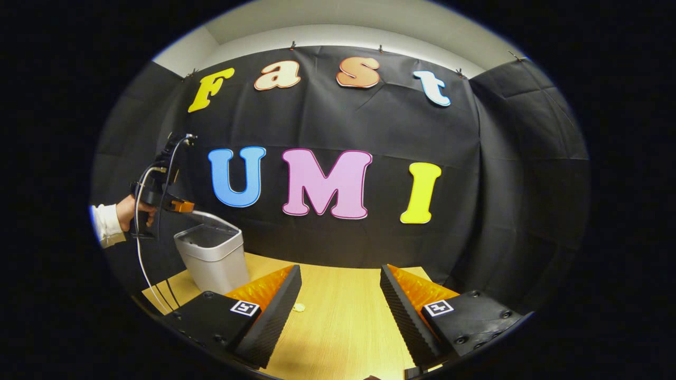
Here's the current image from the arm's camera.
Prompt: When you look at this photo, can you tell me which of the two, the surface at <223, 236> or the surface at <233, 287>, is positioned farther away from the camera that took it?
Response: The surface at <223, 236>

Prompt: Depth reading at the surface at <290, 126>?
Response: 64.3 cm

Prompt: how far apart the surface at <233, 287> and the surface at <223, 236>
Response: 23.0 cm

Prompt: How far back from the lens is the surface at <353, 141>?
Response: 66.8 cm

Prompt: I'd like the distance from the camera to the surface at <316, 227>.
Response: 74.8 cm

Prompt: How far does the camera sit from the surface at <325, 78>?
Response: 60.9 cm

